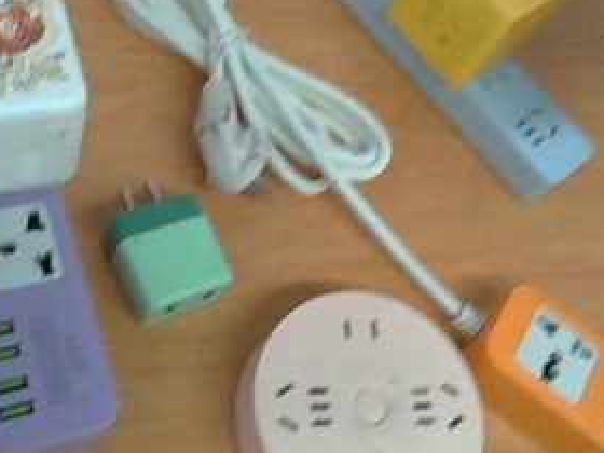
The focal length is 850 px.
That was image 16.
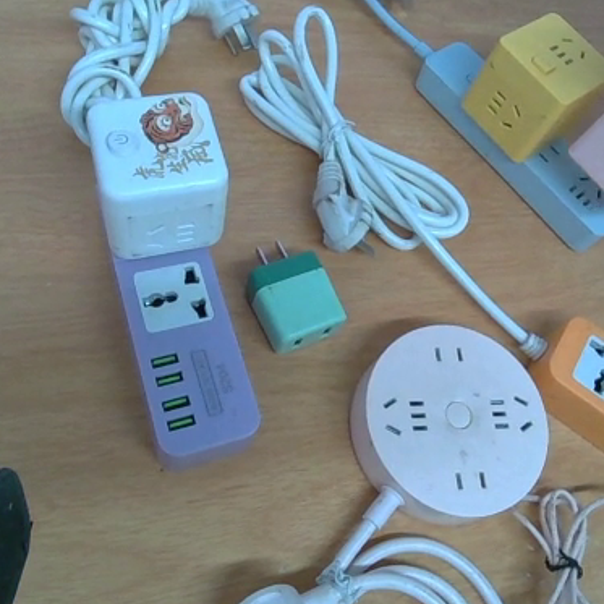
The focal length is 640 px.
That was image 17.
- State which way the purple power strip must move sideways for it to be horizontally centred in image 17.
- Right.
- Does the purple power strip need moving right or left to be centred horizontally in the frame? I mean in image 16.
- Right.
